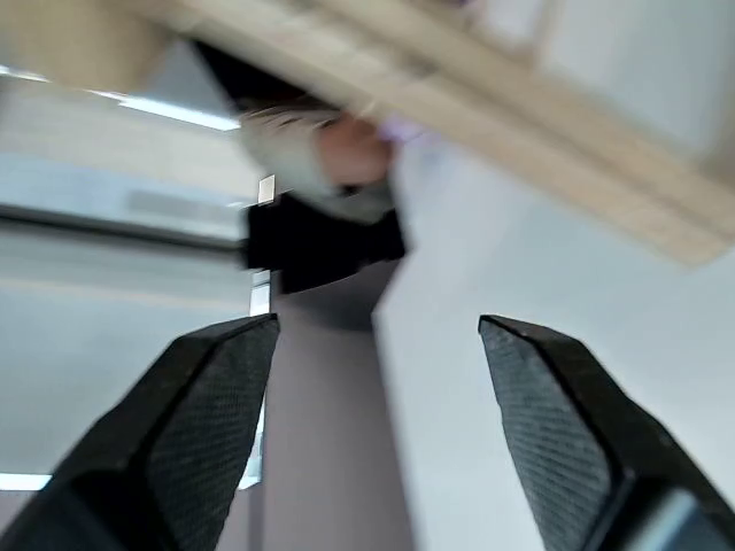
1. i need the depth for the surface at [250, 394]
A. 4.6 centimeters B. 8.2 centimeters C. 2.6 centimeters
B
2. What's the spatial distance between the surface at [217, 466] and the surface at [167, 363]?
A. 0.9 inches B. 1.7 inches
A
